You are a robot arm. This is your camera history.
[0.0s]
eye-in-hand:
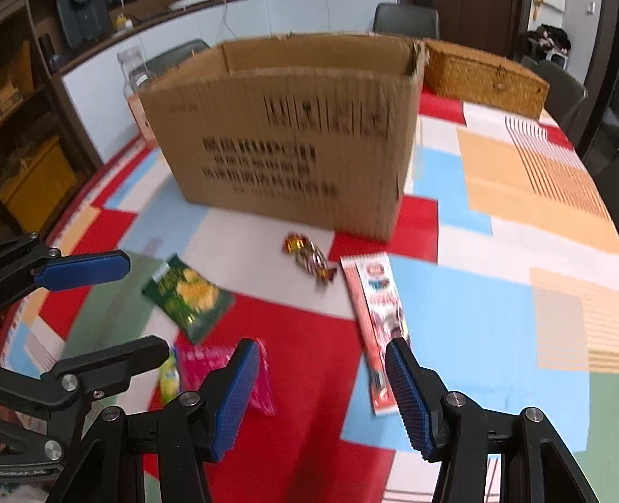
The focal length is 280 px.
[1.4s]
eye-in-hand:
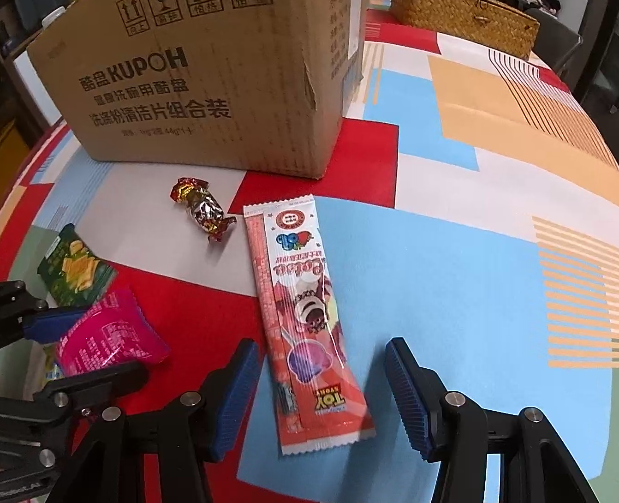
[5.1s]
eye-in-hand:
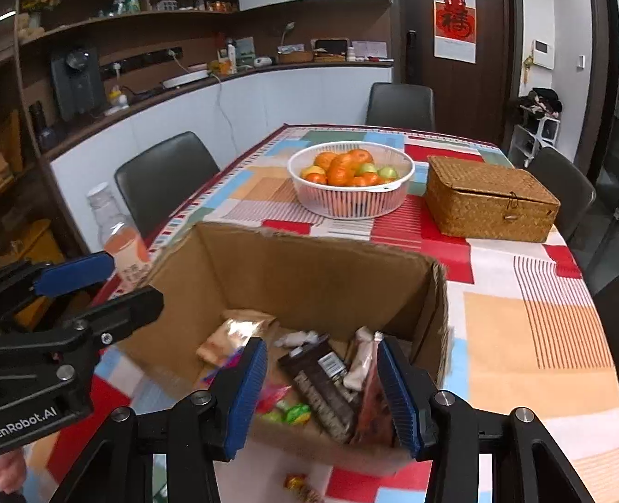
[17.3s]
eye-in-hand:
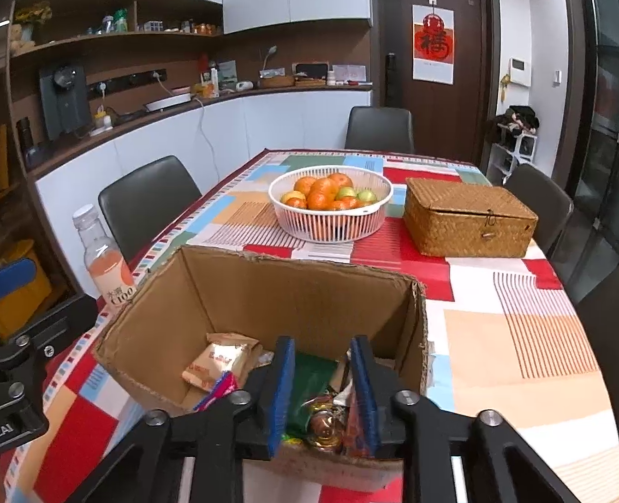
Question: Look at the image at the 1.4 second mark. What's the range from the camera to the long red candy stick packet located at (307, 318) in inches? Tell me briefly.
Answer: About 4.7 inches.

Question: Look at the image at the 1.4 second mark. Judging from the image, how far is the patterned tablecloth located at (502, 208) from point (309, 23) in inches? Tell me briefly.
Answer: Estimated: 6.2 inches.

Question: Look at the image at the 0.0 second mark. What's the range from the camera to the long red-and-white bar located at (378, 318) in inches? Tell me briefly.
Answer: About 7.8 inches from the camera.

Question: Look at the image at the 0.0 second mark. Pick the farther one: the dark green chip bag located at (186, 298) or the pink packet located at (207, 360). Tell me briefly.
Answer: The dark green chip bag is further.

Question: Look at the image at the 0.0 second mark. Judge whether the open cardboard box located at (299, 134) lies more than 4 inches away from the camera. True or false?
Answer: true

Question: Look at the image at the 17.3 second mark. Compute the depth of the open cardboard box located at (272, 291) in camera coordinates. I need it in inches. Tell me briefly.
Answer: Roughly 10.5 inches.

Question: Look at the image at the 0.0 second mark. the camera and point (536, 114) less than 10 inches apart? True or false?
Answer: false

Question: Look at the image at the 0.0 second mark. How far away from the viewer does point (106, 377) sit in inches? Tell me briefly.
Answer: Estimated at 3.3 inches.

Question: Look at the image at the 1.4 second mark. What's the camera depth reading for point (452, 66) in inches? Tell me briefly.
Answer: About 10.2 inches.

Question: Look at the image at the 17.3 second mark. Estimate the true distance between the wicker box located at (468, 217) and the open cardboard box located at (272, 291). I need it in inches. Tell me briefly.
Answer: About 14.2 inches apart.

